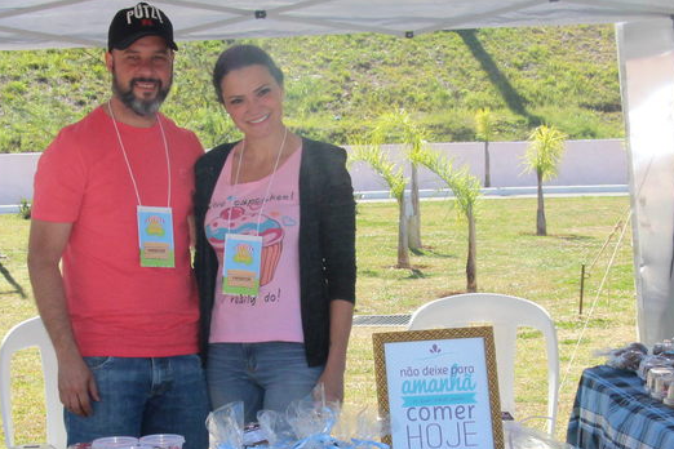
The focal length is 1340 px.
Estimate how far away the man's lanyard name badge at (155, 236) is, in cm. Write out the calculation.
Edges: (154, 206), (158, 268)
Physical size ≈ 16.2 cm
Apparent size = √((158 - 154)² + (268 - 206)²) = 62 px
Distance = focal length × physical size / apparent size = 1340 × 16.2 / 62 = 350.1 cm
